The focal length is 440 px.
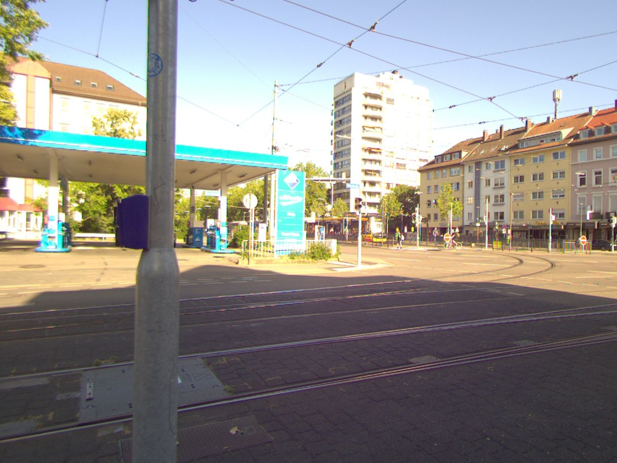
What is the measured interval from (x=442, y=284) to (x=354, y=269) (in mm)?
5538

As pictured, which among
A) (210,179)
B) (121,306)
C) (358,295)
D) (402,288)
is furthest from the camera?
(210,179)

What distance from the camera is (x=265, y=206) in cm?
3465

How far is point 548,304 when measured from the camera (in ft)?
25.9

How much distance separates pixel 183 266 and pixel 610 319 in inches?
519

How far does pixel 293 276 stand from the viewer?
13.4 meters

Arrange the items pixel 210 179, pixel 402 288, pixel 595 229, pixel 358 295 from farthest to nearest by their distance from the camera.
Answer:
pixel 595 229
pixel 210 179
pixel 402 288
pixel 358 295

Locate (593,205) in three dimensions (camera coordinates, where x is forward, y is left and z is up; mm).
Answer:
(56952, -38926, 3415)

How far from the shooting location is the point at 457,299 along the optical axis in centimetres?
859

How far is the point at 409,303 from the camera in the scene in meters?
8.11

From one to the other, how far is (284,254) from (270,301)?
35.1 feet

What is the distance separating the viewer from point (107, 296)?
910cm

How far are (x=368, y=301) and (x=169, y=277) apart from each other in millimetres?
7393

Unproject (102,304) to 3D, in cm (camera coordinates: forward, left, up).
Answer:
(796, 350, -120)

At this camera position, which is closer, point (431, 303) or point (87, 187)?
point (431, 303)

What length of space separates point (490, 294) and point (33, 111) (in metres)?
56.0

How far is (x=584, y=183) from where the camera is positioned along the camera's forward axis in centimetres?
5786

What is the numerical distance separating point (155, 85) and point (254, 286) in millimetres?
9145

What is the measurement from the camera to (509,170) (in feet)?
228

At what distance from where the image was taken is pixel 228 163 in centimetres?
2448

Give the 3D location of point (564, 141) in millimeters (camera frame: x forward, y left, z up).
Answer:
(60033, -36637, 12352)

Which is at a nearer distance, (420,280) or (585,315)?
(585,315)
